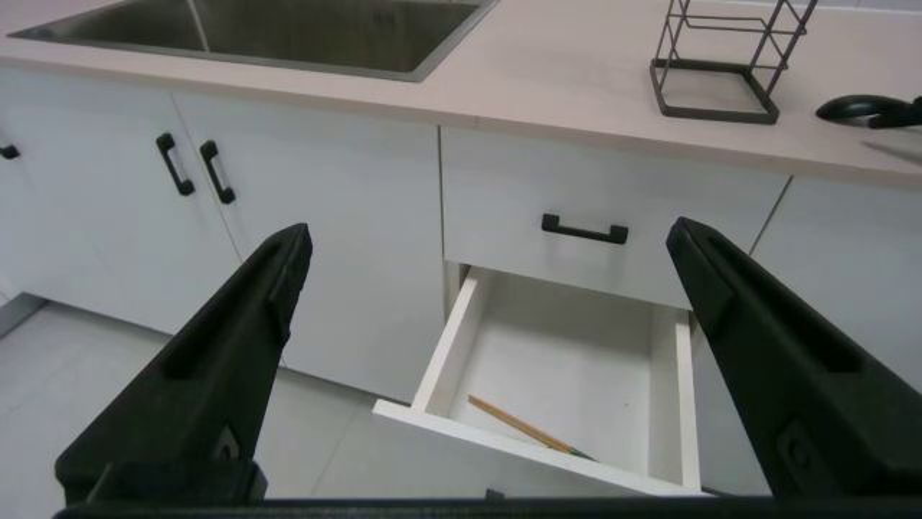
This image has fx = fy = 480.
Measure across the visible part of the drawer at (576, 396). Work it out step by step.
Physical size ≈ 32.6 cm
Endpoints: (428, 367), (695, 420)
Size in the image = √((695 - 428)² + (420 - 367)²) = 272 px
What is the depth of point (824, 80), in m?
0.614
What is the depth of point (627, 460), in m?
0.656
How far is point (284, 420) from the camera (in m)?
1.042
